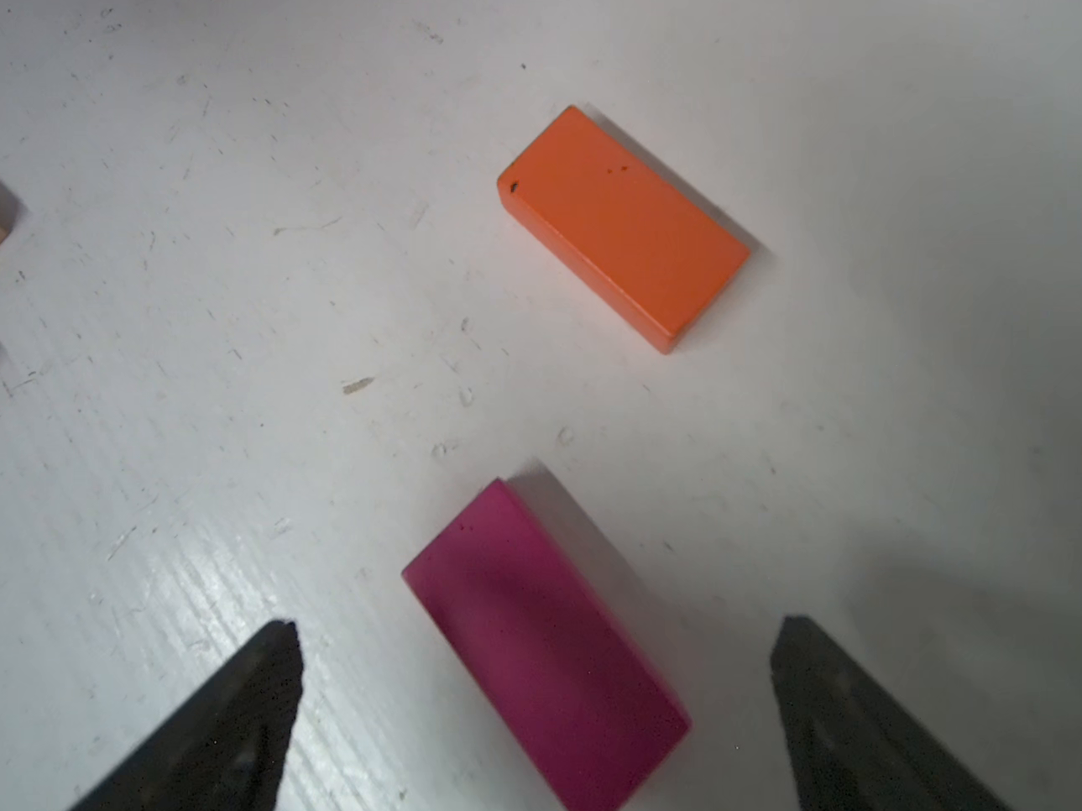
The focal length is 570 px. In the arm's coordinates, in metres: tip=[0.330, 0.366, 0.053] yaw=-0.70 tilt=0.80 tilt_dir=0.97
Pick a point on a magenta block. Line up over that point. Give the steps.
Magenta block: at (545, 653)
Spot straight below the gripper: (553, 626)
Error right in the picture ≈ -0.003 m
Error up in the picture ≈ -0.005 m
Picture right, in the arm's axes = (cos(yaw), sin(yaw)) = (cos(-0.70), sin(-0.70)) = (0.765, -0.644)
Picture up, in the arm's axes = (-sin(yaw), cos(yaw)) = (0.644, 0.765)
Move = error right × picture right + error up × picture up = -0.003 × (0.765, -0.644) + (-0.005) × (0.644, 0.765) = (-0.006, -0.002) m
New position = tip + move = (0.330, 0.366) + (-0.006, -0.002) = (0.324, 0.364) m
Distance to move = √((-0.006)² + (-0.002)²) = 0.006 m
Already lined up (within 0.02 m)? 0.006 < 0.02, so yes
